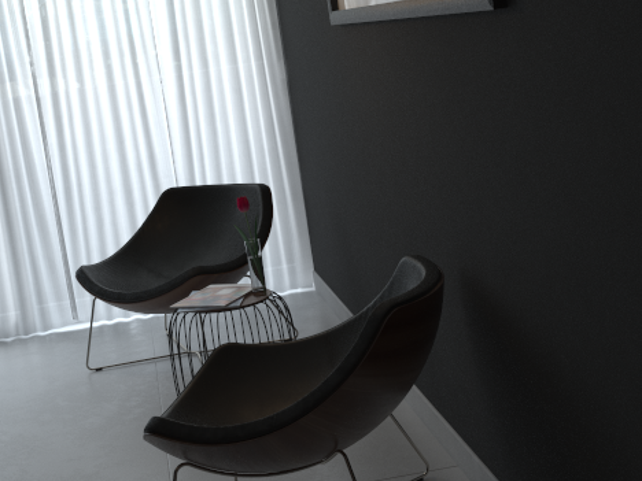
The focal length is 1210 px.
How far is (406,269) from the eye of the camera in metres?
3.35

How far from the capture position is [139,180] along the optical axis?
19.7 ft

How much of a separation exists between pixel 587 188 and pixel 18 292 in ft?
13.9

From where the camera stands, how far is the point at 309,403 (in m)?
2.83

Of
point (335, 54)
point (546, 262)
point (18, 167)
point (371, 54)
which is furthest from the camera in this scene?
point (18, 167)

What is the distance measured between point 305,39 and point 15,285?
1953mm

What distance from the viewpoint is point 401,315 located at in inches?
113

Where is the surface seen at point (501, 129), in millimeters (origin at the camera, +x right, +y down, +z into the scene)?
(403, -249, 2721)

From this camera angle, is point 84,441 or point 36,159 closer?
point 84,441

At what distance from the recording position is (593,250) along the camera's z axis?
2290 millimetres

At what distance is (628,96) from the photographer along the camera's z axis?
2.01 metres

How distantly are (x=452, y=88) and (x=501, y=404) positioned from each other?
811 mm

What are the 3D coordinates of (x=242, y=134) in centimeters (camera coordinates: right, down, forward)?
(-40, -53, 603)

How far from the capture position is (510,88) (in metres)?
2.60

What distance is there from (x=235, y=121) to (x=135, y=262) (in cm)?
104

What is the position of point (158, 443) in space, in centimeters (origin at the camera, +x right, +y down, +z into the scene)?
(-40, 50, 299)

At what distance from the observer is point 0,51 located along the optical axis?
5.82 meters

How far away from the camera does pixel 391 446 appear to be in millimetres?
3893

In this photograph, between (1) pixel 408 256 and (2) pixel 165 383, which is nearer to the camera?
(1) pixel 408 256

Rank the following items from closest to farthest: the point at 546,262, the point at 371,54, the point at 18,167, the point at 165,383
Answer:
1. the point at 546,262
2. the point at 371,54
3. the point at 165,383
4. the point at 18,167

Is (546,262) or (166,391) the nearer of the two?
(546,262)

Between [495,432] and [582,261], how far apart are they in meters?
0.97

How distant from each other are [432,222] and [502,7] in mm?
1072
